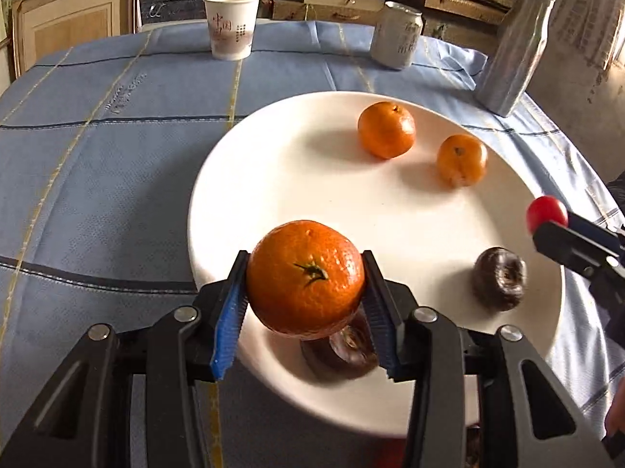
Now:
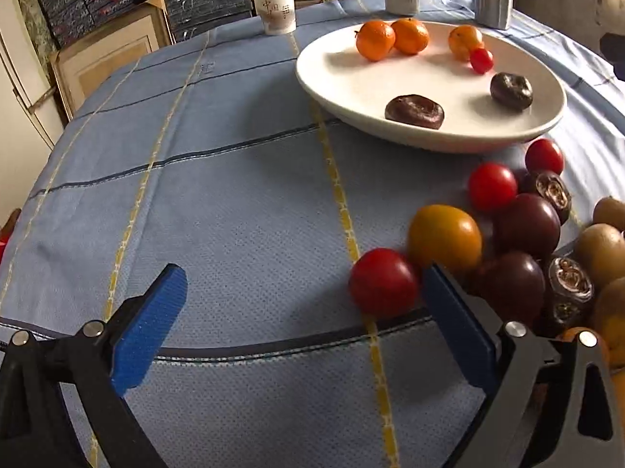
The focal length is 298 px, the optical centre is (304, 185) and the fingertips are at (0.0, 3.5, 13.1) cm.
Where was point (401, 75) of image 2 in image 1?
[355, 203]
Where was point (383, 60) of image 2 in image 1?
[338, 167]
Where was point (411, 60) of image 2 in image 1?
[378, 170]
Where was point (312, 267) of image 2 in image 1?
out of view
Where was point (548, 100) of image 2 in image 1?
[543, 299]
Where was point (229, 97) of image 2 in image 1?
[122, 170]
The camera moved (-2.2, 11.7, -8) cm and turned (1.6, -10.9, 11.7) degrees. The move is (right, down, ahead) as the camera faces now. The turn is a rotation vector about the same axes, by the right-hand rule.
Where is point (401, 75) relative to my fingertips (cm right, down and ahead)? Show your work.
Match in image 1: (355, 203)
Lens distortion: too large to triangulate
Depth ≈ 27.1 cm
Right of the camera ≈ 9.7 cm
Down from the camera ≈ -11.0 cm
From the fingertips = (right, down, depth) - fingertips = (9.7, -11.0, 27.1) - (0.0, 3.5, 13.1) = (9.7, -14.5, 14.0) cm
Between the fingers? no
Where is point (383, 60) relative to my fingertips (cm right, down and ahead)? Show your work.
Match in image 1: (338, 167)
Lens distortion: too large to triangulate
Depth ≈ 29.6 cm
Right of the camera ≈ 8.7 cm
Down from the camera ≈ -13.6 cm
From the fingertips = (right, down, depth) - fingertips = (8.7, -13.6, 29.6) - (0.0, 3.5, 13.1) = (8.7, -17.1, 16.5) cm
Between the fingers? no
